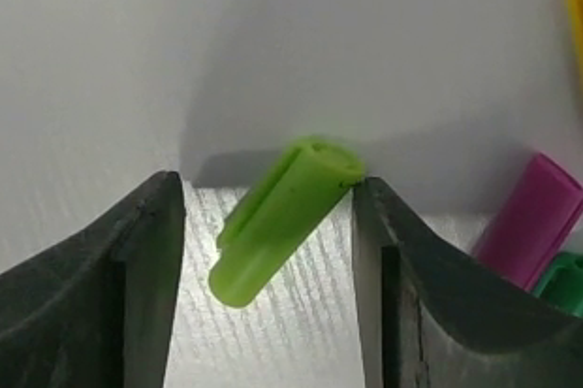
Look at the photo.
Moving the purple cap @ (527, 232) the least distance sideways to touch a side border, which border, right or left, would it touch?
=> right
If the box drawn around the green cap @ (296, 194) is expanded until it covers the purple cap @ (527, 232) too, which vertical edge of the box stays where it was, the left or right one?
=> left
